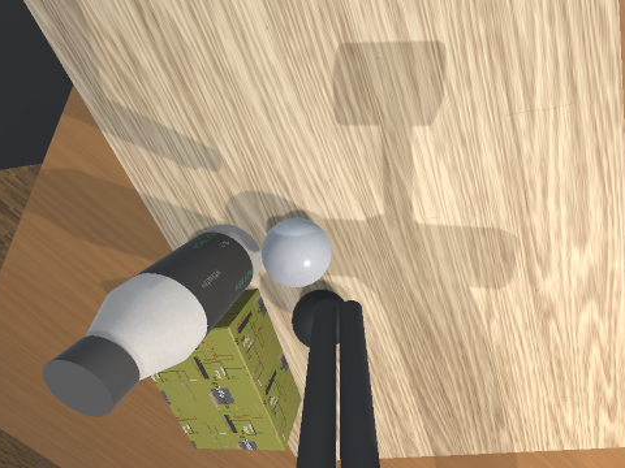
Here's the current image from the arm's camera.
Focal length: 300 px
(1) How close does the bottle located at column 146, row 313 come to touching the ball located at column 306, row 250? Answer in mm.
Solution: 16 mm
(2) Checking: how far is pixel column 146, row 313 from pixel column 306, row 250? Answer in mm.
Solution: 79 mm
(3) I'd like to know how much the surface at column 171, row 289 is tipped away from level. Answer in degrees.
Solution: 90°
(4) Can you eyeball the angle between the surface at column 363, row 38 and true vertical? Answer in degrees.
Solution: 90°
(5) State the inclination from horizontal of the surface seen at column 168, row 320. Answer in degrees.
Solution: 64°
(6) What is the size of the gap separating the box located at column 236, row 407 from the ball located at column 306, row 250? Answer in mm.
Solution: 38 mm
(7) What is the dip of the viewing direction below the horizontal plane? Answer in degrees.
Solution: 62°
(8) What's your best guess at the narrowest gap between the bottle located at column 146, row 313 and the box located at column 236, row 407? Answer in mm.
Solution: 6 mm
